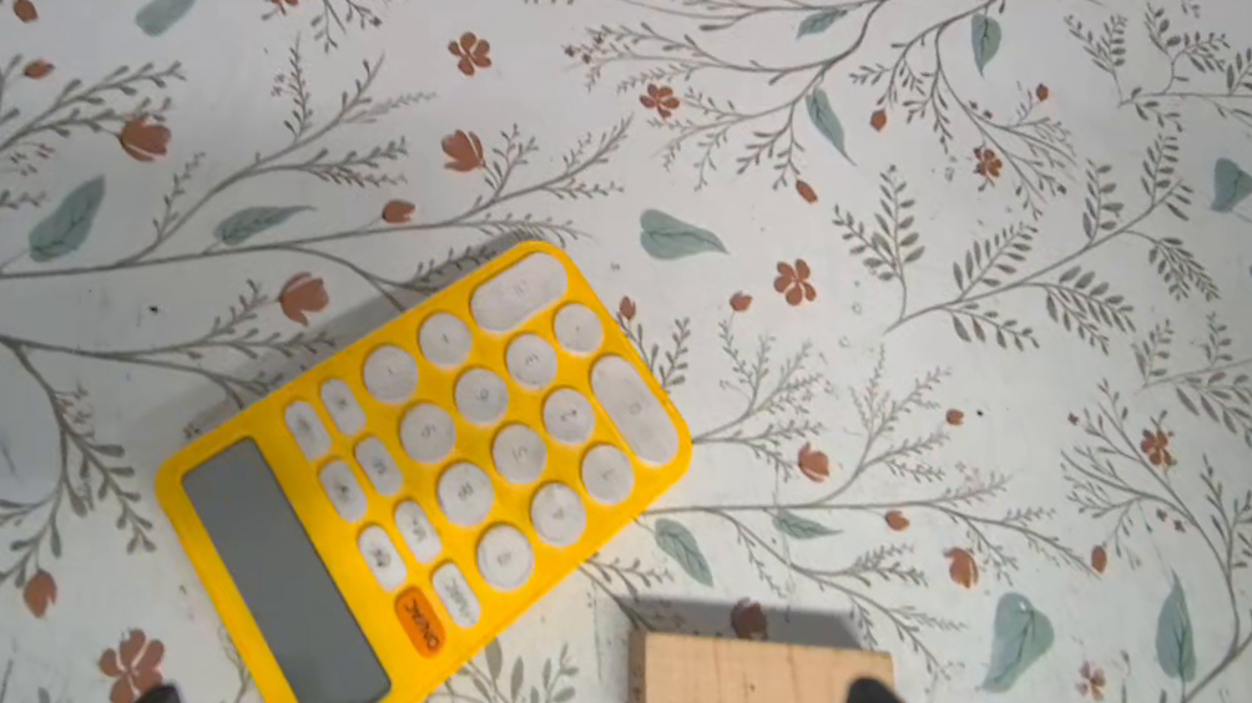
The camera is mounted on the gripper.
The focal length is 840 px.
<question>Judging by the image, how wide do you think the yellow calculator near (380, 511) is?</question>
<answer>I'd estimate 8.6 cm.</answer>
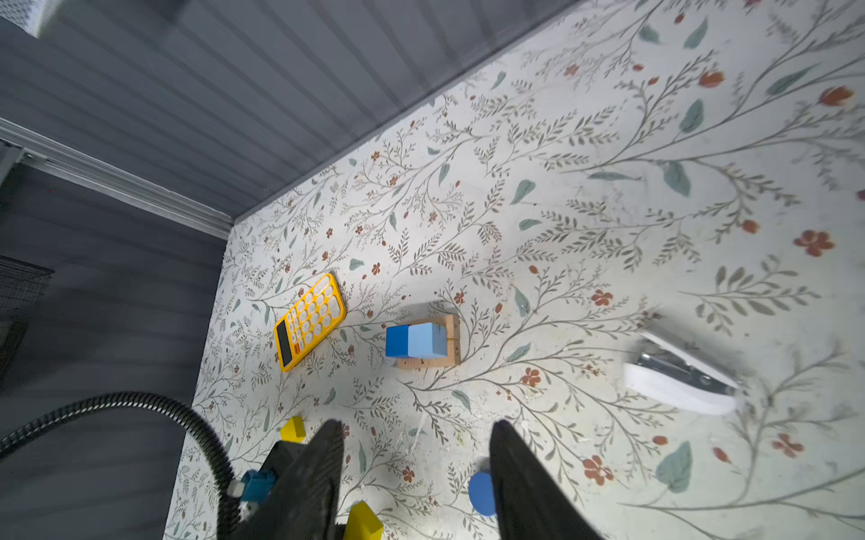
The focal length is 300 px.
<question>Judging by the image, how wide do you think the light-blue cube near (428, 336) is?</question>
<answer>I'd estimate 3.9 cm.</answer>
